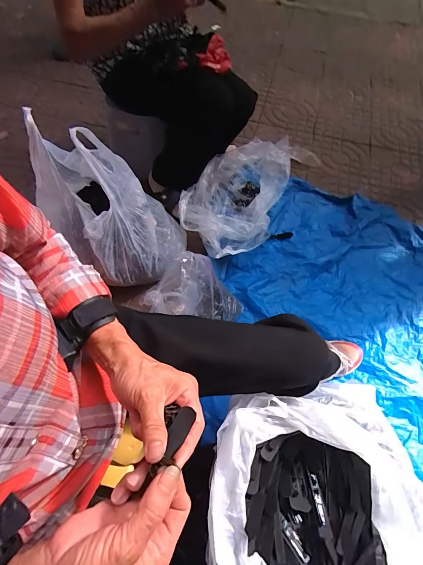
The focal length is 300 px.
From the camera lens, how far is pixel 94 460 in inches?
13.50

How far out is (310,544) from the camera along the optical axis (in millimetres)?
378

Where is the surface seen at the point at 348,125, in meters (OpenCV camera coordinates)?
(0.669, -0.765, 1.455)

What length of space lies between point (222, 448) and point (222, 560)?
0.114 m

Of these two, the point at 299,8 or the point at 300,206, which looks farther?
the point at 299,8

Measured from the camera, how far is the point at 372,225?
3.447ft

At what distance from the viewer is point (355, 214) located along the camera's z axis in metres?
1.086

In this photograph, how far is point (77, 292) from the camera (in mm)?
332

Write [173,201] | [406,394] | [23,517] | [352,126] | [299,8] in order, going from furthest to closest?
[299,8] → [352,126] → [173,201] → [406,394] → [23,517]

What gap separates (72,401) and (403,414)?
829mm

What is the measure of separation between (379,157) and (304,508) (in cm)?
140.3

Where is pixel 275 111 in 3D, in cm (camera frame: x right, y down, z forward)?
(30.4, -80.4, 140.9)

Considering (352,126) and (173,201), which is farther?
(352,126)

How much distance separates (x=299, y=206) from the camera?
1.135 m

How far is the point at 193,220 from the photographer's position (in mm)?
934

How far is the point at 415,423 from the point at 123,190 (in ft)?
3.092

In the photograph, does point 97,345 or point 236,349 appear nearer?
point 97,345

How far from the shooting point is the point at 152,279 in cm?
85.1

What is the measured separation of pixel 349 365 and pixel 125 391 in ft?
2.252

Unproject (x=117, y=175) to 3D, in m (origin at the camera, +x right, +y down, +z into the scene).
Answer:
(-0.225, -0.258, 0.726)

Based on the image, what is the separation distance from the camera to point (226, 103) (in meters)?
0.812

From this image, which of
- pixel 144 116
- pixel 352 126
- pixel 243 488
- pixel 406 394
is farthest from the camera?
pixel 352 126

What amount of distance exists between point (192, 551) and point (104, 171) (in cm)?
80.8
